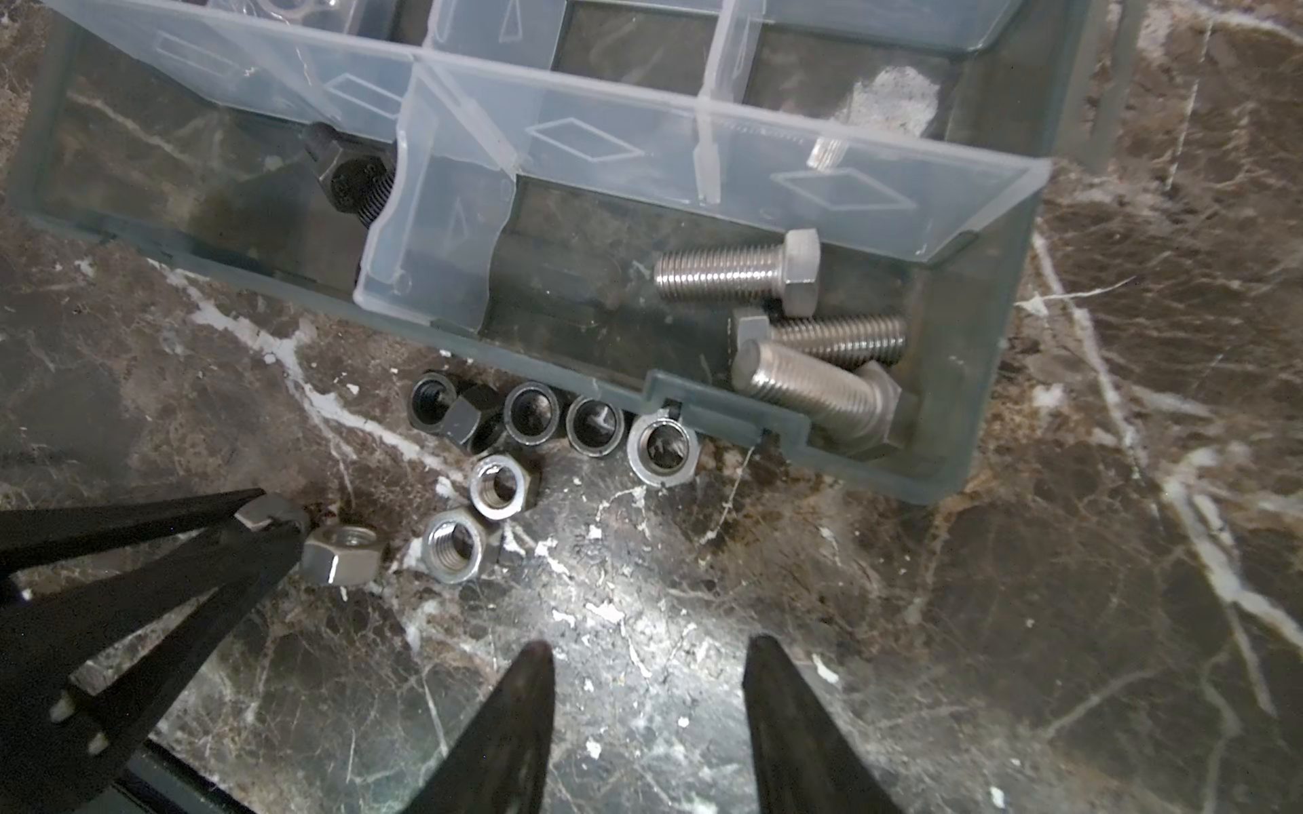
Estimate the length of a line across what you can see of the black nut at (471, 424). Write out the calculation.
Real span: about 2.1 cm
Edge pixels: (456, 445), (497, 391)
Span in the image = sqrt((497 - 456)^2 + (445 - 391)^2) = 68 px
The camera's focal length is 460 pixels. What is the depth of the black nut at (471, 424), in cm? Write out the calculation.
Depth = focal length * real span / span in the image = 460 * 2.1 / 68 = 14.2 cm
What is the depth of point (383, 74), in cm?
12.6
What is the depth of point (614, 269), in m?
0.164
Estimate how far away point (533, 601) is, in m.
0.165
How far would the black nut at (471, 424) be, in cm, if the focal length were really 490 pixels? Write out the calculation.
Depth = focal length * real span / span in the image = 490 * 2.1 / 68 = 15.1 cm
